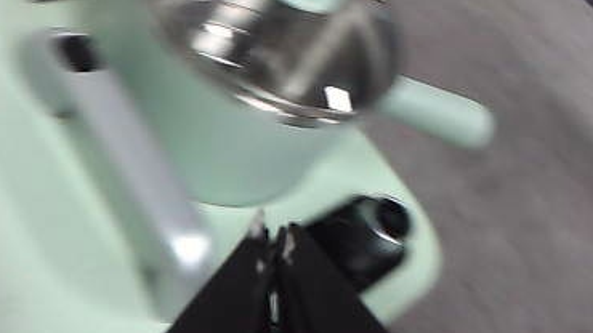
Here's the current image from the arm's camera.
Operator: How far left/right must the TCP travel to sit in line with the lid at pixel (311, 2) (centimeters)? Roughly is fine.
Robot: right 2 centimeters
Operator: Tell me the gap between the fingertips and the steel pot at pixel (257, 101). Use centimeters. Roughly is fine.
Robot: about 21 centimeters
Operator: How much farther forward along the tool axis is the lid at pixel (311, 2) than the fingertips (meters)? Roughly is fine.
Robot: about 0.25 meters
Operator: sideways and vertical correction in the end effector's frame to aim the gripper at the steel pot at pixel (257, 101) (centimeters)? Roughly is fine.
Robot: left 1 centimeter; down 6 centimeters
